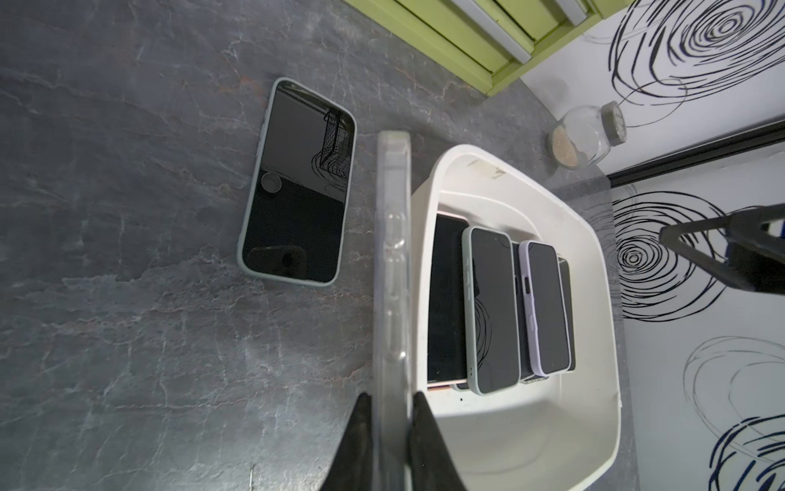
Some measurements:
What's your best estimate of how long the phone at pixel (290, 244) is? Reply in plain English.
The overall length of the phone at pixel (290, 244) works out to 15.1 cm.
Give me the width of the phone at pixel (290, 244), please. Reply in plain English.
From the image, the width of the phone at pixel (290, 244) is estimated at 7.5 cm.
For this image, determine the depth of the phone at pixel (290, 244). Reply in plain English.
From the viewpoint of this photo, the phone at pixel (290, 244) is 20.4 cm away.
